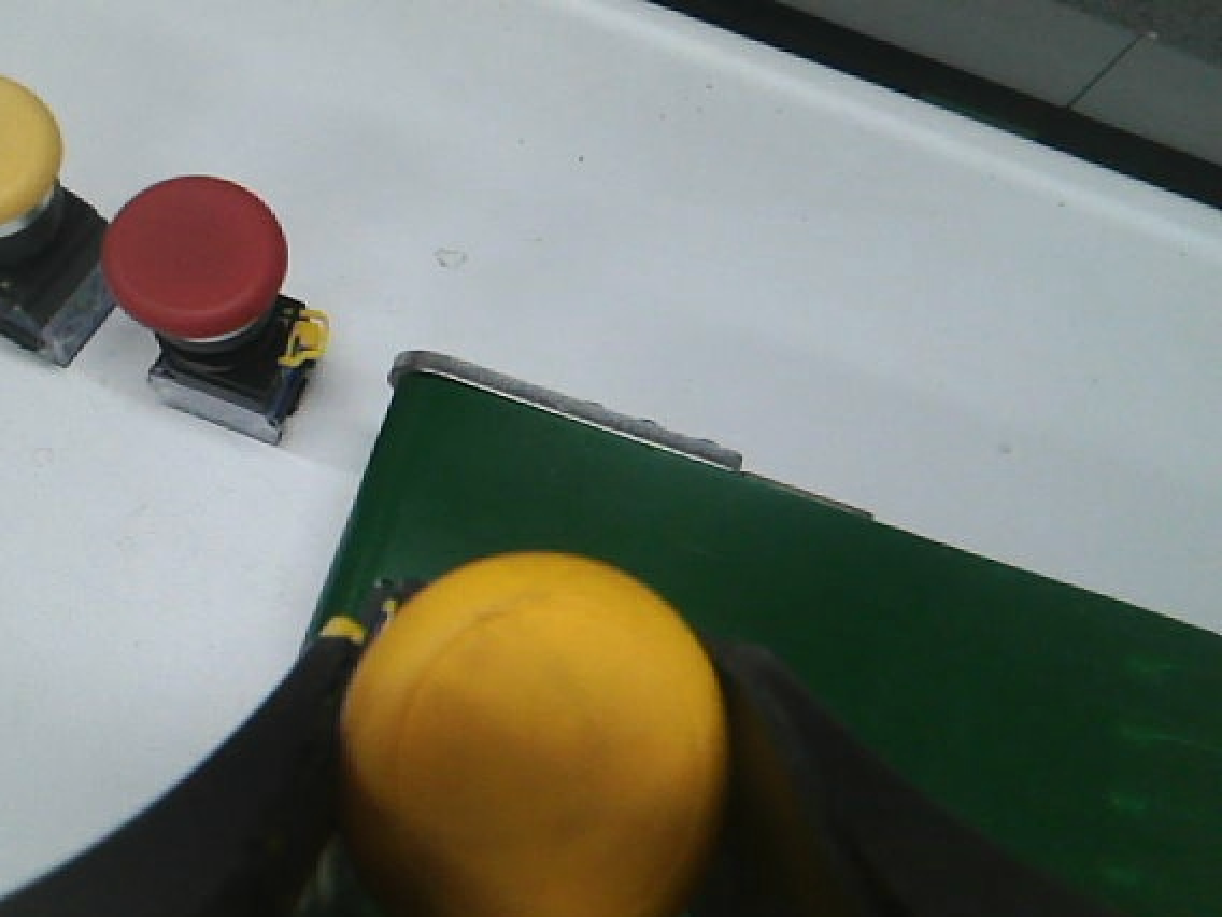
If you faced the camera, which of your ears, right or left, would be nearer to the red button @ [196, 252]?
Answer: Right.
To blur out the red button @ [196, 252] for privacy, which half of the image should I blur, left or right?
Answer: Left.
